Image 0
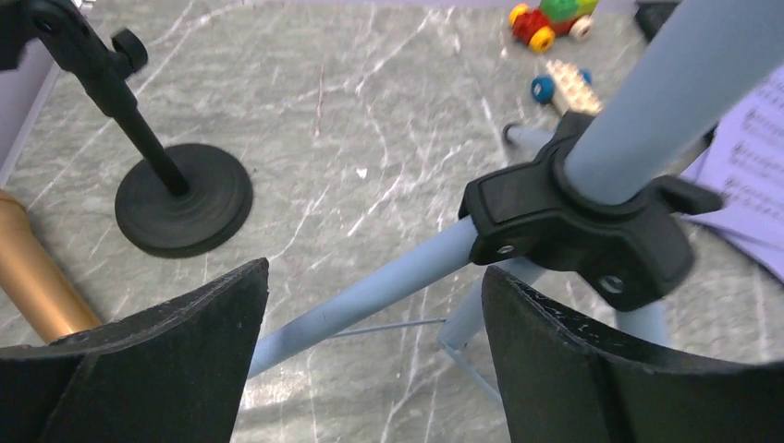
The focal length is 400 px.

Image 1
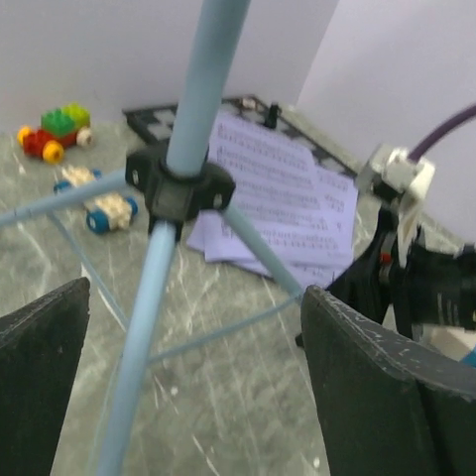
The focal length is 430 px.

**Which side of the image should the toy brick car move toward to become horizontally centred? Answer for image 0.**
left

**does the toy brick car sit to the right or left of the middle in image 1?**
left

